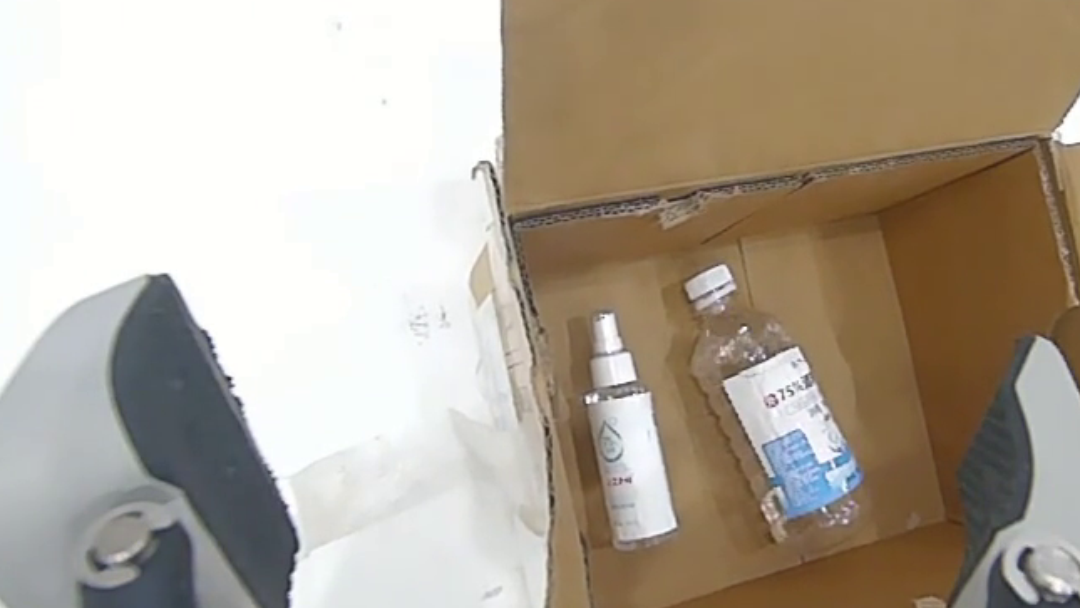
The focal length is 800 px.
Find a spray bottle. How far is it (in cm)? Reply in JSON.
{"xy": [623, 453], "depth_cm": 46.6}
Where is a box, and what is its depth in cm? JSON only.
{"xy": [802, 52], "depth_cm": 33.0}
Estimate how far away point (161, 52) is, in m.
0.47
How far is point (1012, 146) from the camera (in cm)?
42.1
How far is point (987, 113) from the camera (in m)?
0.39
